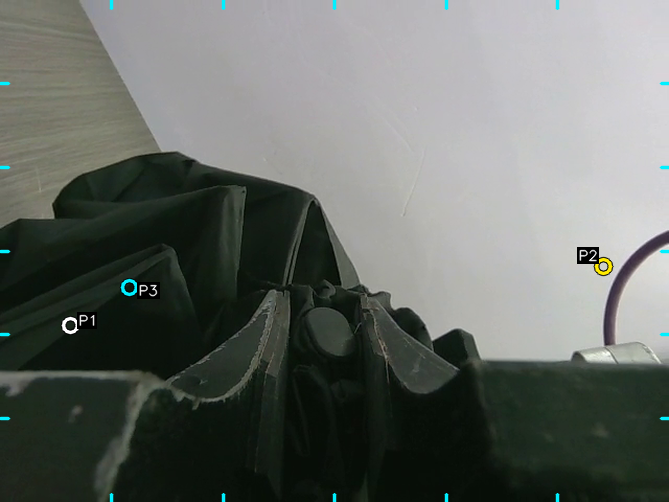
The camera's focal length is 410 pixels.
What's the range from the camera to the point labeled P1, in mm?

Estimated at 162 mm.

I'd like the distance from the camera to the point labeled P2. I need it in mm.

Its depth is about 653 mm.

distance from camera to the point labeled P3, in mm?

About 169 mm.

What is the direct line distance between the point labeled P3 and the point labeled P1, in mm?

The distance is about 26 mm.

